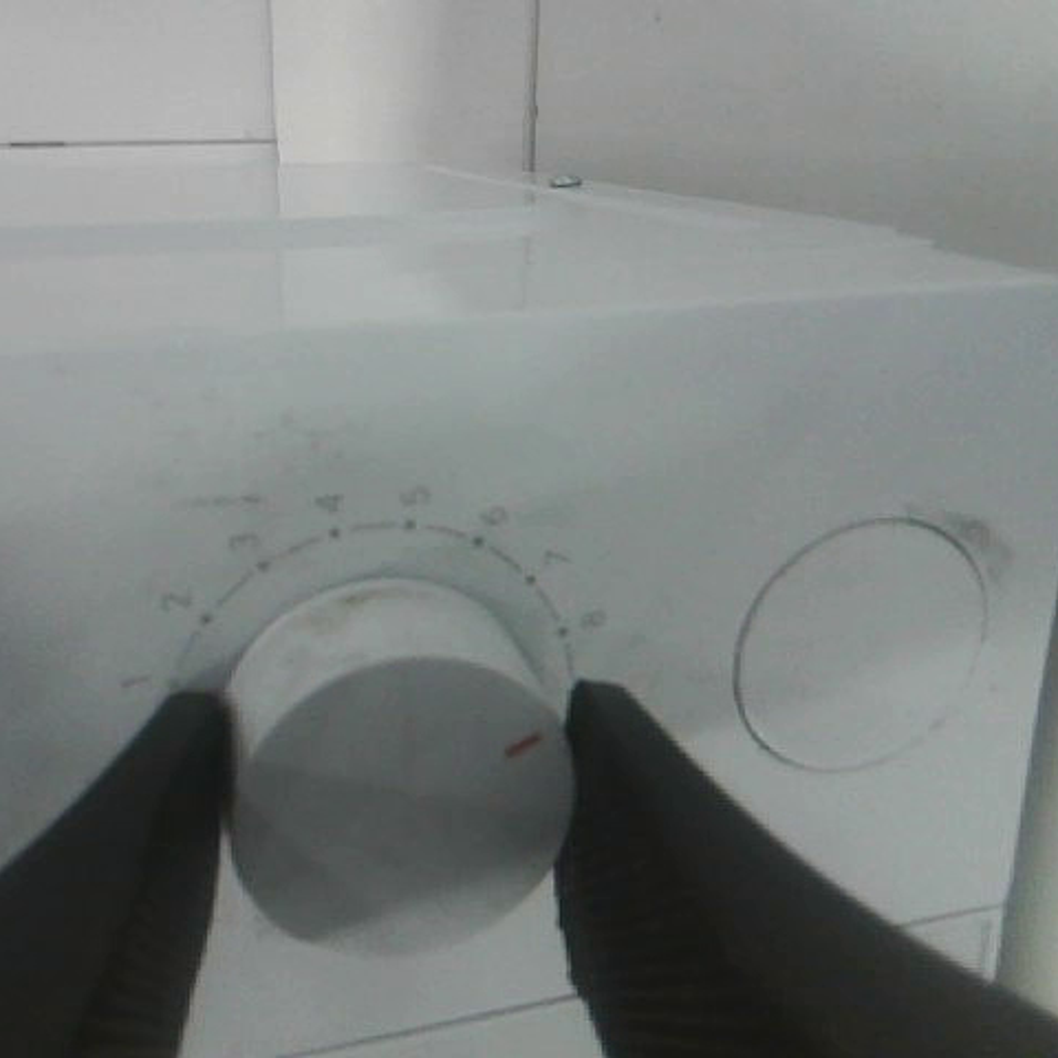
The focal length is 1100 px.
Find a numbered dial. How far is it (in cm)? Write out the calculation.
Location: (384, 849)
Opposite edges: (396, 578), (402, 952)
Size in pixels = √((402 − 396)² + (952 − 578)²) = 374 px
Physical size ≈ 3.9 cm
Distance = focal length × physical size ÷ size in pixels = 1100 × 3.9 ÷ 374 = 11.5 cm
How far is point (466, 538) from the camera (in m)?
0.123
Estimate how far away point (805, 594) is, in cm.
13.5
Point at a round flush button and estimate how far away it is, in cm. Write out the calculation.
Location: (856, 640)
Opposite edges: (756, 740), (959, 551)
Size in pixels = √((959 − 756)² + (740 − 551)²) = 277 px
Physical size ≈ 3.4 cm
Distance = focal length × physical size ÷ size in pixels = 1100 × 3.4 ÷ 277 = 13.5 cm
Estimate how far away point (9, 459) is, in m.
0.110
